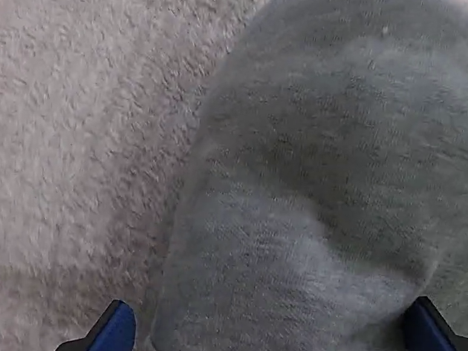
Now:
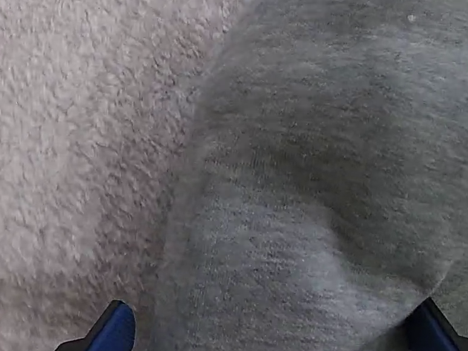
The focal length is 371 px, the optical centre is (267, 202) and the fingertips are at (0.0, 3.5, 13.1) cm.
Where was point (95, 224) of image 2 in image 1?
[106, 223]
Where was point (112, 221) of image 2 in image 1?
[122, 221]
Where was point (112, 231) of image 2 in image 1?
[122, 230]
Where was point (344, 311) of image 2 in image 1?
[324, 293]
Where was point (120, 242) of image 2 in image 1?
[129, 240]
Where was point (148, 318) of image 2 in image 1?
[151, 311]
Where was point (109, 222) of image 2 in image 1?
[120, 221]
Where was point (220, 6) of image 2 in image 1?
[224, 29]
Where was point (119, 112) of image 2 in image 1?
[131, 123]
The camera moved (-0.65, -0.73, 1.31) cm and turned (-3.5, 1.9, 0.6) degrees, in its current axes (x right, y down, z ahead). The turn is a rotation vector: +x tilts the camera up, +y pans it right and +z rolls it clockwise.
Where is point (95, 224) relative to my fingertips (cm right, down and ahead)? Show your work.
In image 1: (106, 223)
Lens distortion: significant, but it mostly cancels in the depth
With the camera's turn undone = (106, 223) rotated by (3.5, -1.9, -0.6) degrees = (92, 202)
Parallax in y = 202 - 224 = -22 px
Pixels from centre = 202 - 202 = 0 px
Depth = (focal length * move down - pixels from centre * move ahead) / parallax = (371 * (-0.73) - 0 * 1.31) / (-22) = (-270.83 - 0) / (-22) = -270.83 / (-22) = 12.3 cm
Right of the camera ~ -6.2 cm
Down from the camera ~ 0.8 cm
Offset = (right, down, depth) - fingertips = (-6.2, 0.8, 12.3) - (0.0, 3.5, 13.1) = (-6.2, -2.7, -0.8) cm
Would closing now pinch that exact spot? no
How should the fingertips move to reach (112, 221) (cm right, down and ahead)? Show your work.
In image 1: (122, 221)
Lens distortion: significant, but it mostly cancels in the depth
With the camera's turn undone = (122, 221) rotated by (3.5, -1.9, -0.6) degrees = (108, 200)
Parallax in y = 200 - 221 = -21 px
Pixels from centre = 200 - 202 = -2 px
Depth = (focal length * move down - pixels from centre * move ahead) / parallax = (371 * (-0.73) - (-2) * 1.31) / (-21) = (-270.83 - (-2.62)) / (-21) = -268.21 / (-21) = 12.8 cm
Right of the camera ~ -5.7 cm
Down from the camera ~ 0.7 cm
Offset = (right, down, depth) - fingertips = (-5.7, 0.7, 12.8) - (0.0, 3.5, 13.1) = (-5.7, -2.8, -0.3) cm
Would closing now pinch that exact spot? no
